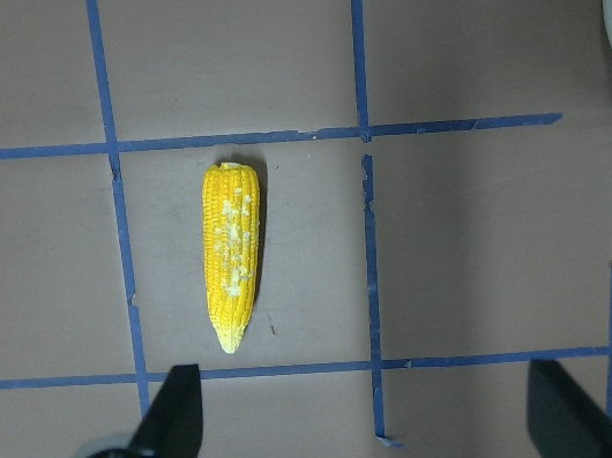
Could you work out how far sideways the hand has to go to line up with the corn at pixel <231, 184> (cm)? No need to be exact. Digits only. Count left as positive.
9
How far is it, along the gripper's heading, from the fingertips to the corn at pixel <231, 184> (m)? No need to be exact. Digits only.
0.31
